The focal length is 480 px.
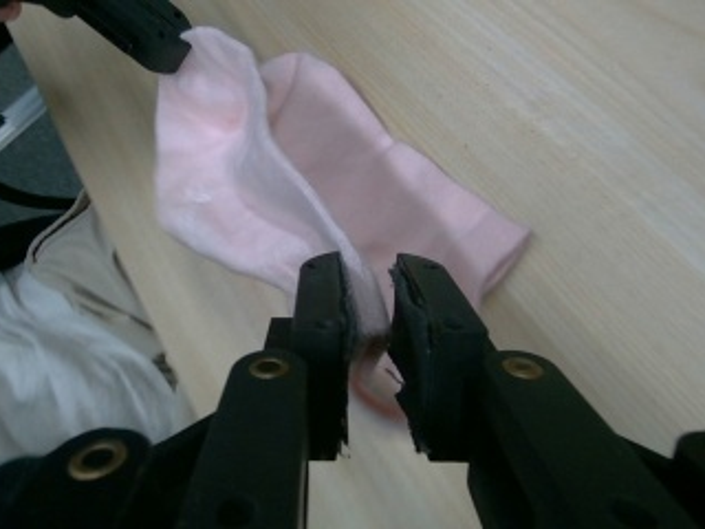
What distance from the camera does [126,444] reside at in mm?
58

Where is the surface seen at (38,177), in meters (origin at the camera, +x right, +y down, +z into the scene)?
(-0.741, -0.206, 1.086)

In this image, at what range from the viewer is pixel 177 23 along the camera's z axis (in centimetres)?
19.1

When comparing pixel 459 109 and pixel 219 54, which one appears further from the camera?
pixel 459 109

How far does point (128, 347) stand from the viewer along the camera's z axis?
28.0 centimetres

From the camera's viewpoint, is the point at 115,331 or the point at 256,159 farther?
the point at 115,331

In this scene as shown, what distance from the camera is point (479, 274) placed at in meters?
0.187

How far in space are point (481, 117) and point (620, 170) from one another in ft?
0.187

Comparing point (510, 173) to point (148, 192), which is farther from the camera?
point (148, 192)

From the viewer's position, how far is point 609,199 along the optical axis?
0.184m

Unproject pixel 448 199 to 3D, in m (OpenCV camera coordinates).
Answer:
(0.039, -0.027, 0.199)

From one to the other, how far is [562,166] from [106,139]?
0.762 ft

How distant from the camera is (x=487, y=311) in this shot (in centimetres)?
18.6

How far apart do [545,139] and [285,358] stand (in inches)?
6.42

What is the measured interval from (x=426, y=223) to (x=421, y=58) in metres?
0.080

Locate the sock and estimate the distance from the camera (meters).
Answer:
(380, 188), 0.209 meters

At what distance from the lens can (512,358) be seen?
0.255ft

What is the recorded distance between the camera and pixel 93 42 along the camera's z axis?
0.282m
